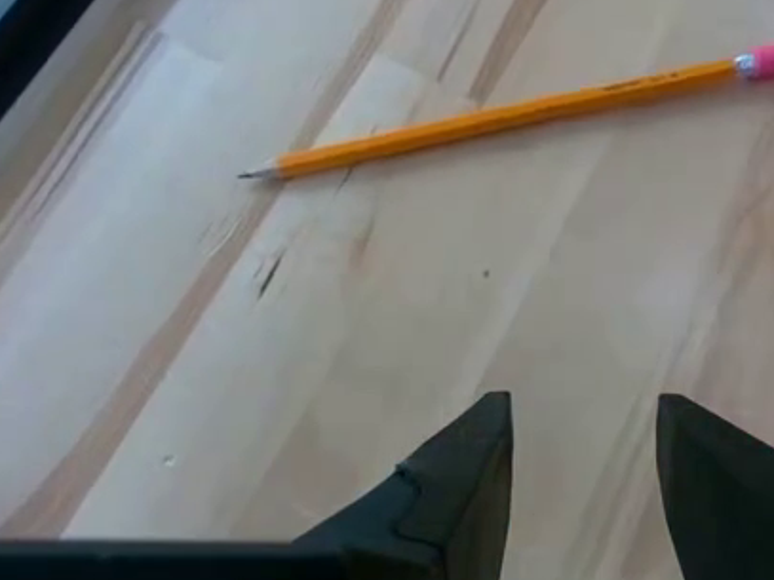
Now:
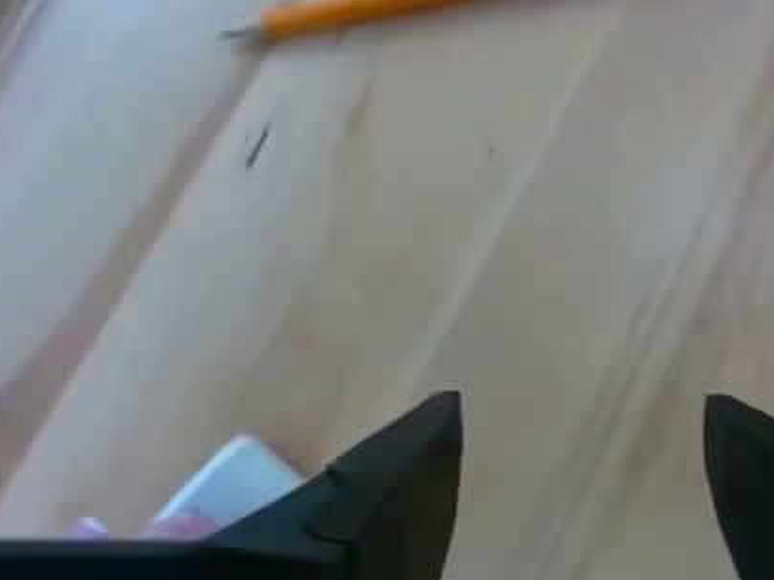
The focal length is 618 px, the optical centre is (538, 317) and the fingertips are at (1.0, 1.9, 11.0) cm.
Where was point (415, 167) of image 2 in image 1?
[416, 290]
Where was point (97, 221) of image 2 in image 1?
[120, 343]
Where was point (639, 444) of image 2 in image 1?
[634, 551]
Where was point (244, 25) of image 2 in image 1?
[260, 168]
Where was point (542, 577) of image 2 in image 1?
out of view
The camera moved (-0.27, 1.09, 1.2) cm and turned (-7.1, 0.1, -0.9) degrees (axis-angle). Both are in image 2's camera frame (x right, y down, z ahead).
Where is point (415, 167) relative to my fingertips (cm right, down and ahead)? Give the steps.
Same point in image 1: (416, 290)
Lens distortion: small
Without the rotation = (416, 290) rotated by (7.1, -0.1, 0.9) degrees = (414, 210)
Shift in y = 210 − 167 = 43 px
Pixels from centre = 210 − 317 = -107 px
Depth = (focal length × move down − pixels from centre × move ahead) ÷ shift = (618 × 1.09 − (-107) × 1.2) ÷ 43 = (673.62 − (-128.4)) ÷ 43 = 802.02 ÷ 43 = 18.7 cm
Right of the camera = (x − centre x) × depth ÷ focal length = (415 − 538) × 18.7 ÷ 618 = -3.7 cm
Down from the camera = (y − centre y) × depth ÷ focal length = (167 − 317) × 18.7 ÷ 618 = -4.5 cm
Offset = (right, down, depth) − fingertips = (-3.7, -4.5, 18.7) − (1.0, 1.9, 11.0) = (-4.7, -6.4, 7.7) cm
Between the fingers? no
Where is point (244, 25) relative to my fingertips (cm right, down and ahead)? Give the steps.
Same point in image 1: (260, 168)
Lens distortion: small
Without the rotation = (260, 168) rotated by (7.1, -0.1, 0.9) degrees = (251, 79)
Shift in y = 79 − 25 = 54 px
Pixels from centre = 79 − 317 = -238 px
Depth = (focal length × move down − pixels from centre × move ahead) ÷ shift = (618 × 1.09 − (-238) × 1.2) ÷ 54 = (673.62 − (-285.6)) ÷ 54 = 959.22 ÷ 54 = 17.8 cm
Right of the camera ≈ -8.6 cm
Down from the camera ≈ -8.5 cm
Offset = (right, down, depth) − fingertips = (-8.6, -8.5, 17.8) − (1.0, 1.9, 11.0) = (-9.6, -10.4, 6.8) cm
Between the fingers? no
